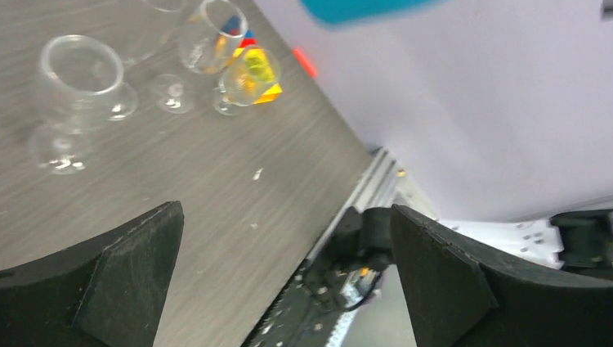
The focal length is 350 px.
Q1. What depth does the camera see point <217, 191> at (metres)? Round it.
A1. 0.52 m

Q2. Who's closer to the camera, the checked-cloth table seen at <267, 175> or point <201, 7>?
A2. No checked-cloth table visible

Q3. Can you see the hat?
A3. No

Q4. From point <298, 245>, how far is point <592, 233> (metres)? Round it.
A4. 0.40 m

Q5. Point to the table.
A5. <213, 173>

